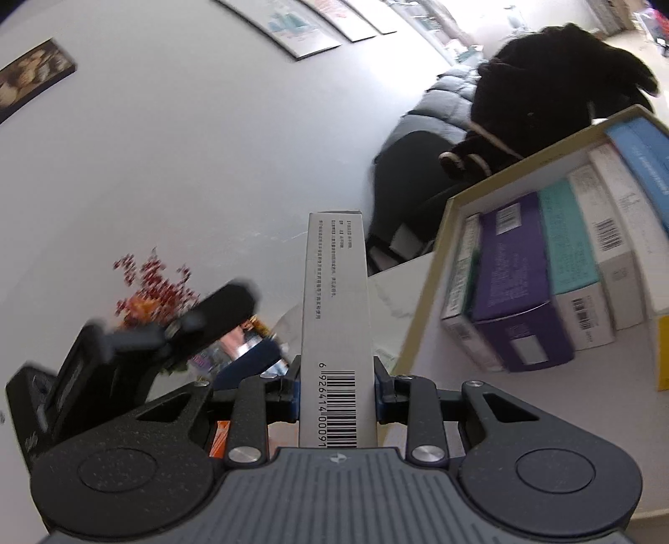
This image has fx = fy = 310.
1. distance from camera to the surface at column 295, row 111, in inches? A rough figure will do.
approximately 46in
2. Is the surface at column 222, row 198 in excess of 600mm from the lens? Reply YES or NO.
YES
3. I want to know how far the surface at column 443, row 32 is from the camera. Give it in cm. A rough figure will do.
approximately 288cm
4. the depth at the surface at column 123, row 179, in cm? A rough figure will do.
approximately 71cm
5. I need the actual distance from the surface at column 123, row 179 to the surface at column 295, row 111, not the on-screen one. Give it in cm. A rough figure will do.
approximately 78cm
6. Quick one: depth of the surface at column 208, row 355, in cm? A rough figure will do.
approximately 60cm
